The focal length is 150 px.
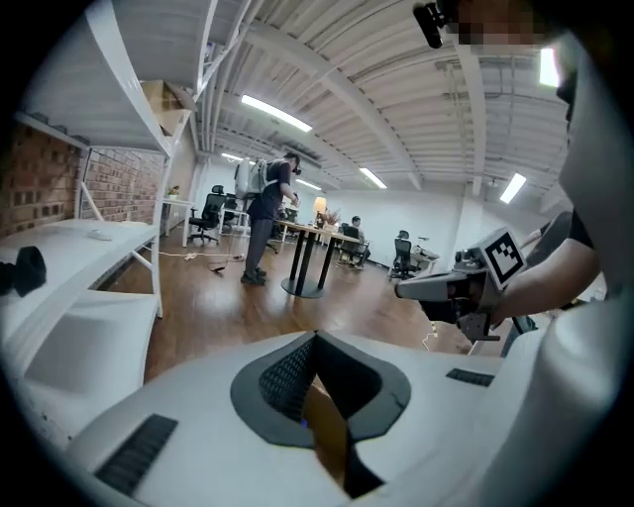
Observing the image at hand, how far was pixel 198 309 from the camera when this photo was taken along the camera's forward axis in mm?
911

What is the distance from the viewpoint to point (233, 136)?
332.8 centimetres

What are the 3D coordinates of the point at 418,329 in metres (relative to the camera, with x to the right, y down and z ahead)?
(1.063, 0.843, 1.338)

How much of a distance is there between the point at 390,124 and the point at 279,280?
3.323 metres

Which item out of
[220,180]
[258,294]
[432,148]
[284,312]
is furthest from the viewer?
[220,180]

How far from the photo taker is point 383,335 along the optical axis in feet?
3.847

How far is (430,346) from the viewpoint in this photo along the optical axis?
1060 millimetres

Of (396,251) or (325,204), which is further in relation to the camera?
(396,251)

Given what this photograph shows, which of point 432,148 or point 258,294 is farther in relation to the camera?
point 432,148

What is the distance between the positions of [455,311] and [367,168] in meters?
3.801

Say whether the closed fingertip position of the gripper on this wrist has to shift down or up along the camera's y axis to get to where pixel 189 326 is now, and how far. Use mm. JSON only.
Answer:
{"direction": "down", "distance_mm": 432}

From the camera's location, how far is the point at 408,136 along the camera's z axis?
2306 mm

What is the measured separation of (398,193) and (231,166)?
5771 millimetres

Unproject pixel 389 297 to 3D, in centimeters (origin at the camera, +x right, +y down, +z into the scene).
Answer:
(108.1, 71.9, 213.4)

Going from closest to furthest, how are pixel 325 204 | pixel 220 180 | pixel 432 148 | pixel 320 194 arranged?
1. pixel 325 204
2. pixel 432 148
3. pixel 220 180
4. pixel 320 194

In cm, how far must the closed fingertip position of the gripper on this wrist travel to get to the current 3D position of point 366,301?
192.3

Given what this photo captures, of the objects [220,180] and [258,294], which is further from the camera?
[220,180]

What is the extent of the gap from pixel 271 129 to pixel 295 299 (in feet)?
12.282

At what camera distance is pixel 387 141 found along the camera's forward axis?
235.4 centimetres

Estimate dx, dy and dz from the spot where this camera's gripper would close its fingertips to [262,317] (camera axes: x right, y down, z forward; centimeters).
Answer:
(-45.3, 46.7, 96.7)

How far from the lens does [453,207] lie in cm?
318.2

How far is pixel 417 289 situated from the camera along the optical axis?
192 mm

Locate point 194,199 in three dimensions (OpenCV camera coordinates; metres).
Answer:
(-4.335, -1.789, 4.225)

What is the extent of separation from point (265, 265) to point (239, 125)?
3.773m

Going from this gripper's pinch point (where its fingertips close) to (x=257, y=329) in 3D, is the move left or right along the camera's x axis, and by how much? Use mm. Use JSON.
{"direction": "left", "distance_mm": 439}

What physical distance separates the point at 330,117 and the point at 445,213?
370.7 cm

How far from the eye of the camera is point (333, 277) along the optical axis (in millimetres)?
2525
